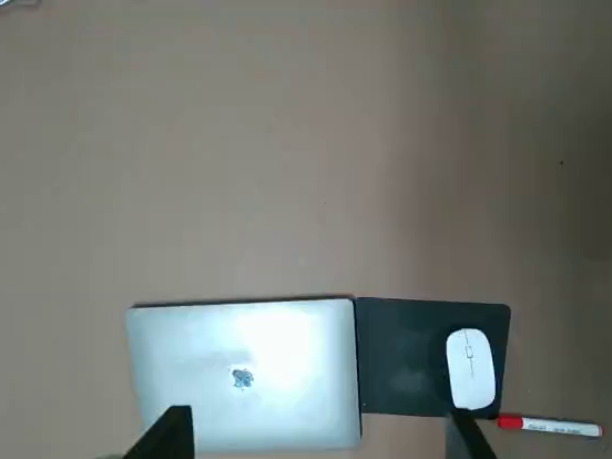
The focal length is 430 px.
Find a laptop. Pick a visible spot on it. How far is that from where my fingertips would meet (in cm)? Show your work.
Where the fingertips would meet: at (322, 411), depth ≈ 15.6 cm
Laptop: at (263, 371), depth ≈ 57.7 cm
Ahead = object depth − fingertip depth = 57.7 − 15.6 = 42.1 cm
Right of the fingertips ≈ -10.2 cm
Down from the fingertips ≈ 8.3 cm
Distance = √(ahead² + right² + down²) = √(42.1² + (-10.2)² + 8.3²) = 44.1 cm
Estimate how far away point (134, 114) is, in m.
0.538
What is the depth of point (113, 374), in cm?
59.4
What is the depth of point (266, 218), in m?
0.555
